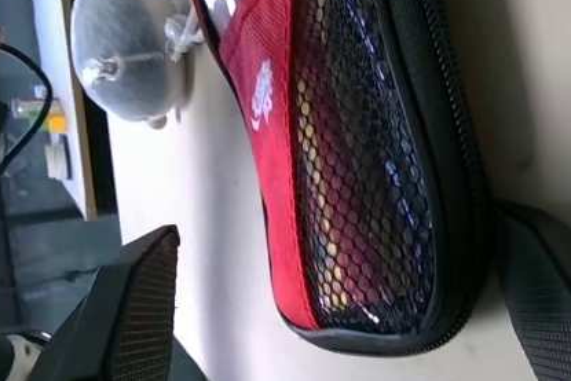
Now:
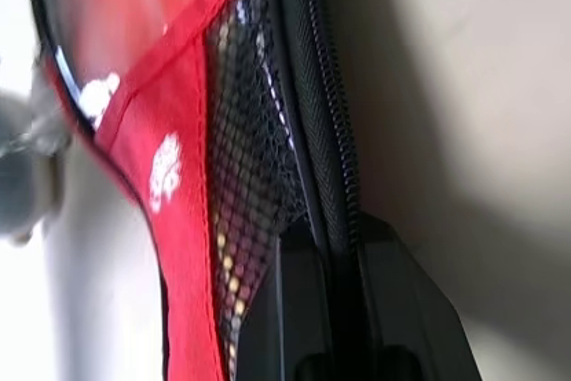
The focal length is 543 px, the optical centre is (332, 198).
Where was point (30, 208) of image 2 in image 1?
[164, 97]
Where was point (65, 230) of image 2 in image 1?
[198, 115]
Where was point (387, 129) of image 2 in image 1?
[497, 59]
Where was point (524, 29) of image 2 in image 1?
out of view
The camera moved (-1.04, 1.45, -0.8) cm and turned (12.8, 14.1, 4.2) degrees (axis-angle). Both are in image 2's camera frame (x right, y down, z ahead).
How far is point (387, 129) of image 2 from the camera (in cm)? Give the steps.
Same point in image 1: (497, 59)
Lens distortion: small
Corrected for the turn = (497, 59) rotated by (-12.8, -14.1, -4.2) degrees = (350, 181)
Disparity in y = 181 - 129 = 52 px
Pixels from centre = 181 - 198 = -17 px
Depth = (focal length × move down - pixels from centre × move ahead) / disparity = (543 × 1.45 - (-17) × (-0.8)) / 52 = (787.35 - 13.6) / 52 = 773.75 / 52 = 14.9 cm
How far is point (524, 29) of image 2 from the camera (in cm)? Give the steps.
Same point in image 1: out of view, so can't triangulate
Depth ≈ 12.2 cm
